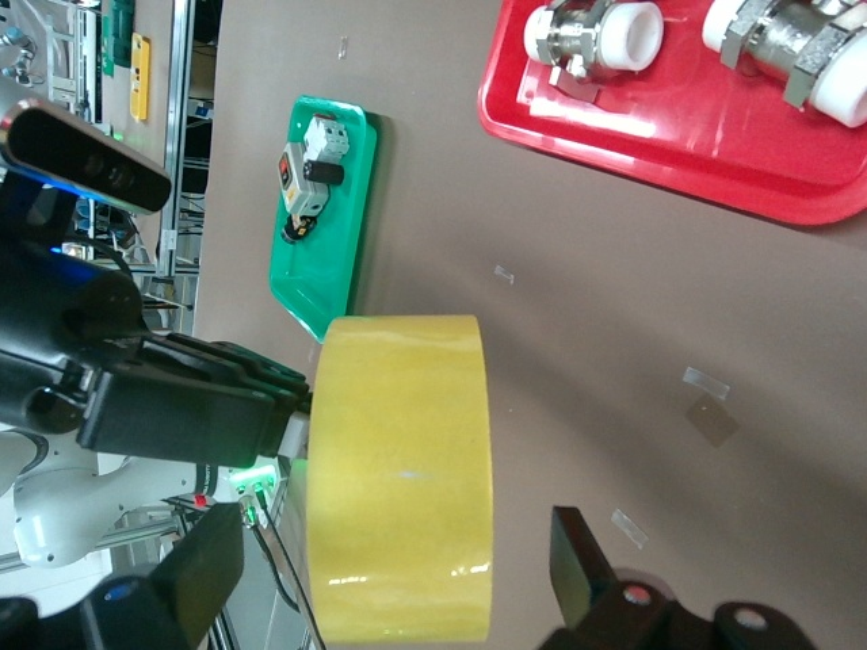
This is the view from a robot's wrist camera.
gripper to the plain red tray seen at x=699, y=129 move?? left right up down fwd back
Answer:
right 19.0 cm, up 17.0 cm, forward 20.6 cm
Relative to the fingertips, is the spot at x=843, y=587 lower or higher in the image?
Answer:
lower
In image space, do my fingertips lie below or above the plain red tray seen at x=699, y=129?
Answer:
below
